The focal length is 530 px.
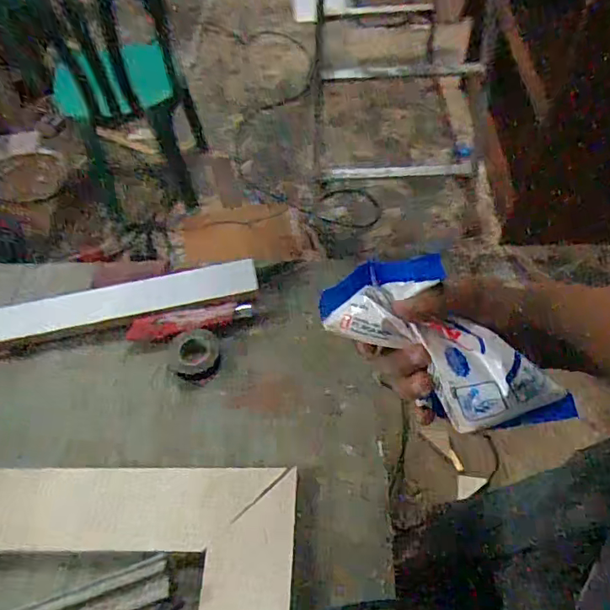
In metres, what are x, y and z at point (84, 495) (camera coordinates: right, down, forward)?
(-0.219, 0.190, 0.522)

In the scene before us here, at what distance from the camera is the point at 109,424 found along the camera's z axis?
22.43 inches

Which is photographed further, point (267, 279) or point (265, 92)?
point (267, 279)

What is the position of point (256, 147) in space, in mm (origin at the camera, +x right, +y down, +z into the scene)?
(-59, -192, 646)

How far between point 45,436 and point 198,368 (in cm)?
17.4

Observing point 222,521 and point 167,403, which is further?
point 167,403

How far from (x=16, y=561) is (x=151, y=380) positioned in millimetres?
214

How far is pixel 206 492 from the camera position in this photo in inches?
20.48

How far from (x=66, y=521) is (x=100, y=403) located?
0.126 metres

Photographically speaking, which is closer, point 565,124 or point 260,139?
point 565,124

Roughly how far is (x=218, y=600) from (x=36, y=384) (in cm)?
31.9

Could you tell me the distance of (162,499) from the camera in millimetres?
518

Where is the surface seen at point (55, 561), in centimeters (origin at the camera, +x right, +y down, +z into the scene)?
(-23.8, 24.5, 50.0)

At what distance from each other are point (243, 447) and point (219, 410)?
0.175ft

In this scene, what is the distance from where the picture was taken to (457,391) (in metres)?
0.352

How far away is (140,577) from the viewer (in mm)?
465

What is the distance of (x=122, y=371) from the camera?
0.611m

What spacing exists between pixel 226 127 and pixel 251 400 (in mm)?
317

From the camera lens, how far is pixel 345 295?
0.385 meters

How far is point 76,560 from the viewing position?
50.8cm

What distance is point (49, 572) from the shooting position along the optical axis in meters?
0.494

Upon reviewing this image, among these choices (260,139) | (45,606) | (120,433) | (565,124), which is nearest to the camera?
(565,124)

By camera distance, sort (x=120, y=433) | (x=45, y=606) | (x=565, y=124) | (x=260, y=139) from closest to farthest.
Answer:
(x=565, y=124) → (x=45, y=606) → (x=120, y=433) → (x=260, y=139)
